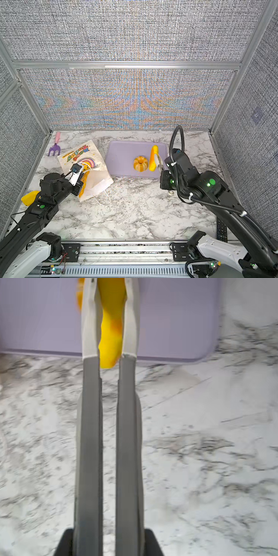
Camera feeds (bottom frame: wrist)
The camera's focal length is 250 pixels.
Say the depth of the point at (246, 319). Measure in cm. Tell me briefly.
35.3 cm or so.

How far off is the point at (35, 510) from the point at (223, 302)? Measure in cm. Tell me briefly.
About 39.5 cm, straight-line.

What depth does the camera see the point at (204, 356) at? Measure in cm. Answer in a sentence.
The camera is 35.6 cm from the point at (204, 356).

